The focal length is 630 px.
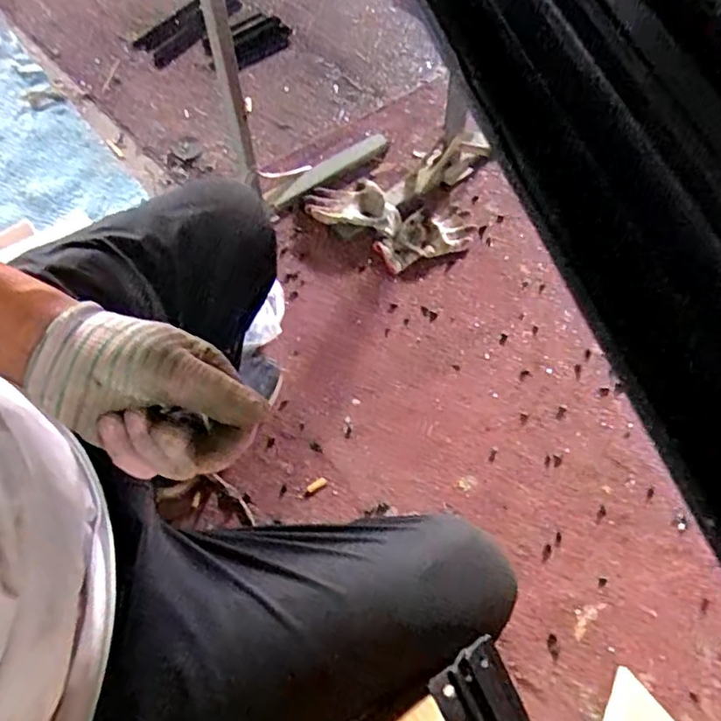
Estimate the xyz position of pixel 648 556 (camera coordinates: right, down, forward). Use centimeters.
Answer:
(44.3, 30.2, 96.5)

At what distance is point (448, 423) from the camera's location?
1055mm

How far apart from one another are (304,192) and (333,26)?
0.583 metres

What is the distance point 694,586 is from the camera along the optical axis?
94.5 centimetres

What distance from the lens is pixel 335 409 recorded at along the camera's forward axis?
107.6 centimetres

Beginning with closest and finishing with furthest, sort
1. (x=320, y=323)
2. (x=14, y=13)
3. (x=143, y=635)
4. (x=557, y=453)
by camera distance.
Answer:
(x=143, y=635), (x=557, y=453), (x=320, y=323), (x=14, y=13)

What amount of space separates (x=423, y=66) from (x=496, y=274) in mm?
576

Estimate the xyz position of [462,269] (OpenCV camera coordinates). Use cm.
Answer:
(19.5, -17.5, 120.1)

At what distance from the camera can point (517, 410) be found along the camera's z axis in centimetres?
107.2

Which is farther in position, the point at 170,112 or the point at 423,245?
the point at 170,112

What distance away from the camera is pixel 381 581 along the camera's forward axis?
46.5cm

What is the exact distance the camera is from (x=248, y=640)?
41.7 centimetres

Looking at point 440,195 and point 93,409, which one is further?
point 440,195

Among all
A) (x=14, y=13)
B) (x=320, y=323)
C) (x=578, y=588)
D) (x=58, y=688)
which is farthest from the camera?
(x=14, y=13)

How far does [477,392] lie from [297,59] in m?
0.947

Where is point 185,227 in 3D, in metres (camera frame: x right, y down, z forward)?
(-0.167, -0.126, 0.599)

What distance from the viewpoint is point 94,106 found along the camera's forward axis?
142.5 centimetres

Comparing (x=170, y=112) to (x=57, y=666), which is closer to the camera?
(x=57, y=666)

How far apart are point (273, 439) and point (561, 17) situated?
3.038 feet

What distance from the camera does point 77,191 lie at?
51.33 inches

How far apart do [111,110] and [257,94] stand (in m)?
0.333

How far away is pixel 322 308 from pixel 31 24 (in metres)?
1.122

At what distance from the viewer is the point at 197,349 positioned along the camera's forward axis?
1.236 feet
